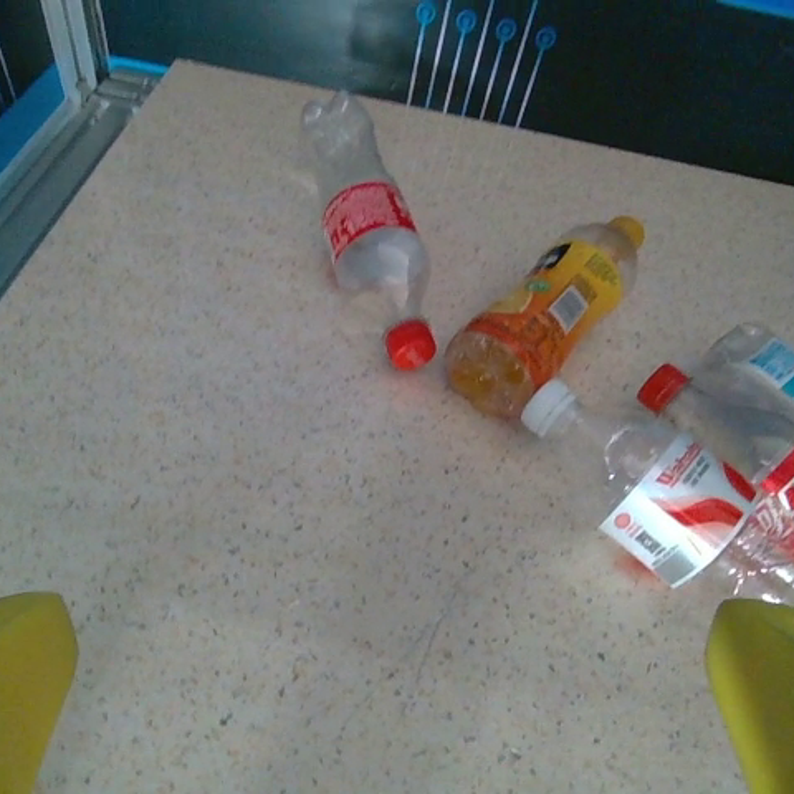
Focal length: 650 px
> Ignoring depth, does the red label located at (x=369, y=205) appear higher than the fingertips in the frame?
Yes.
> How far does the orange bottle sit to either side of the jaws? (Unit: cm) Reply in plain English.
To be in line with the orange bottle, the fingertips should slide 7.0 cm to the right.
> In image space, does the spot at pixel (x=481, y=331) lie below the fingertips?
No.
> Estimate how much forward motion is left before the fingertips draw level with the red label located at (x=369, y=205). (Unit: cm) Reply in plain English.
The red label located at (x=369, y=205) lies ahead of the gripper tips, along the gripper axis, by 37.1 cm.
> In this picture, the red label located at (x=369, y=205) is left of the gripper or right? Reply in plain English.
To bring the tool in line with the red label located at (x=369, y=205), nudge it left.
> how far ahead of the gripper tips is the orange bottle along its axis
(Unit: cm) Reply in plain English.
The orange bottle lies ahead of the gripper tips, along the gripper axis, by 27.1 cm.
